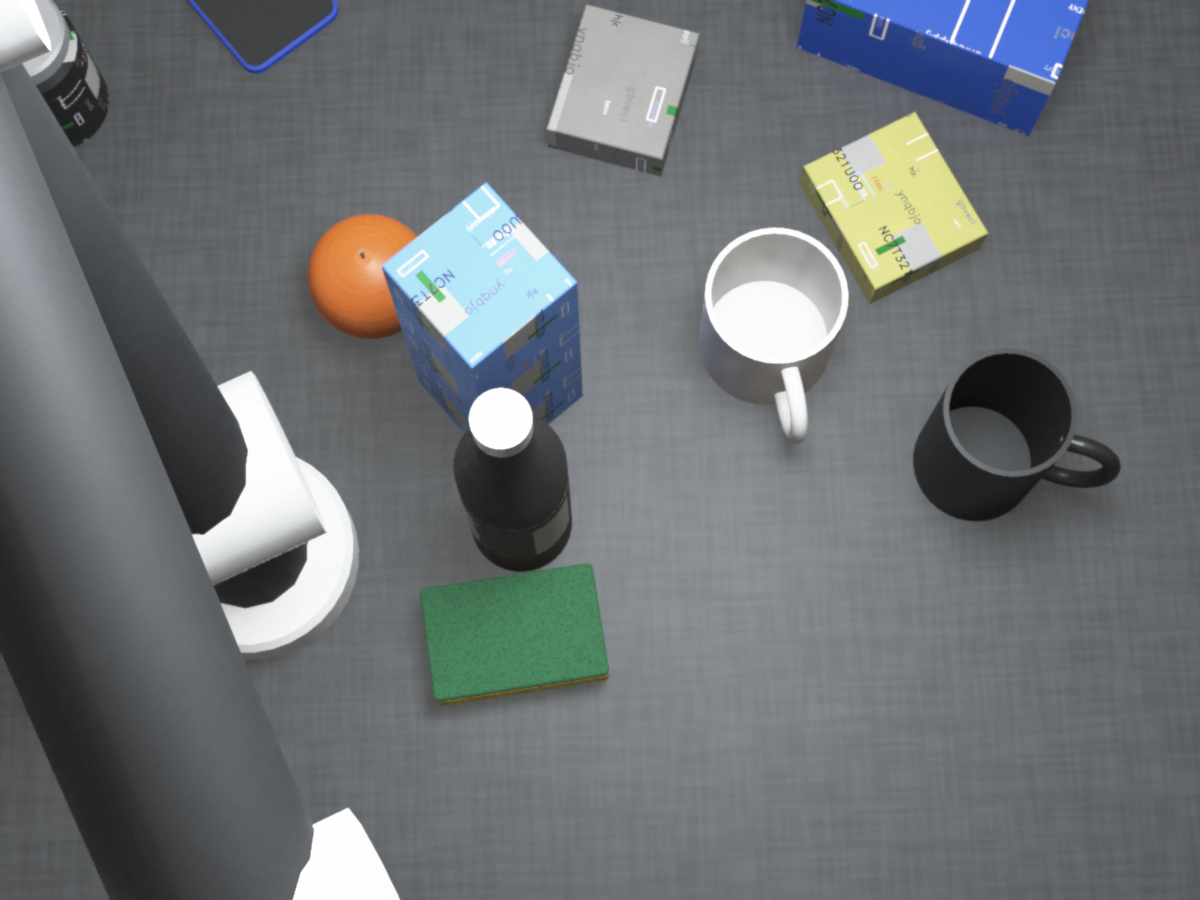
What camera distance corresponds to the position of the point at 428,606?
1132mm

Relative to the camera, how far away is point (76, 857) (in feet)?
3.69

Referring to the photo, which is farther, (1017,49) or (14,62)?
(1017,49)

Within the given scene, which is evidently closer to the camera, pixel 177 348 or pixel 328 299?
pixel 177 348

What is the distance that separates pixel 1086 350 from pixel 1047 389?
0.11m

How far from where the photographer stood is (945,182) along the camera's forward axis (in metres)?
1.19

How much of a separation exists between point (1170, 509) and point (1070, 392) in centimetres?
14.5

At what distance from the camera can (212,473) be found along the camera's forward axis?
922mm

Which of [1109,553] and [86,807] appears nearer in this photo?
[86,807]

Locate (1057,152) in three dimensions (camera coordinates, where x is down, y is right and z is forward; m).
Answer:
(-0.185, 0.285, 1.230)

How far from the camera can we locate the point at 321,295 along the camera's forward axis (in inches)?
45.37

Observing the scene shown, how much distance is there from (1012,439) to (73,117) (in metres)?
0.60

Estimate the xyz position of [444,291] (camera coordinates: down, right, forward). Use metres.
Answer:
(-0.079, -0.078, 0.990)

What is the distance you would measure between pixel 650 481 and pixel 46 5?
0.45m

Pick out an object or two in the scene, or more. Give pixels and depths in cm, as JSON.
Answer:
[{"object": "box", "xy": [892, 207], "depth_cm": 119.0}, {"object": "mug", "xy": [1003, 432], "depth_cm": 118.0}]

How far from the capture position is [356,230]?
1.15 metres

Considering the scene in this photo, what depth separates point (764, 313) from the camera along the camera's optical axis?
1.20 m

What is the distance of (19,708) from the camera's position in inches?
45.12
